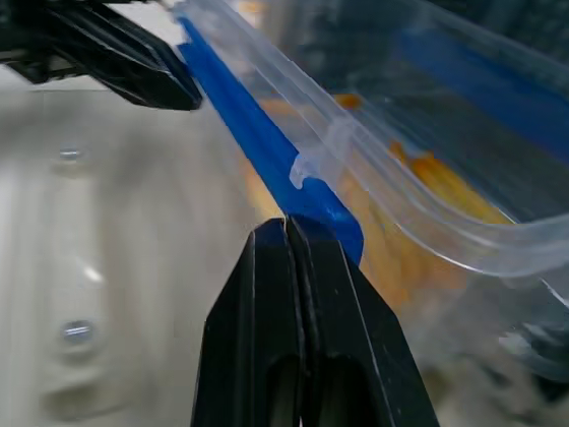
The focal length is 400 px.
Input: Compute the depth of the spot at pixel <254, 111> in camera coordinates.
A: 22.8 centimeters B: 12.5 centimeters
Output: B: 12.5 centimeters
Input: How far would I have to move to get from the spot at pixel <254, 111> to the spot at pixel <67, 416> in a straight line?
A: 18.6 centimeters B: 12.5 centimeters
Output: B: 12.5 centimeters
Input: From where this photo was taken, how far away is the spot at pixel <352, 296>?
A: 6.5 centimeters B: 11.1 centimeters
Output: A: 6.5 centimeters
Input: So how far away from us is the spot at pixel <140, 207> in this picture?
A: 10.7 centimeters B: 102.7 centimeters C: 48.4 centimeters D: 22.8 centimeters
Output: D: 22.8 centimeters
Input: Estimate, in the real 3D scene, the distance from the spot at pixel <137, 279> to the spot at pixel <290, 307>.
A: 22.9 centimeters B: 14.8 centimeters
Output: B: 14.8 centimeters
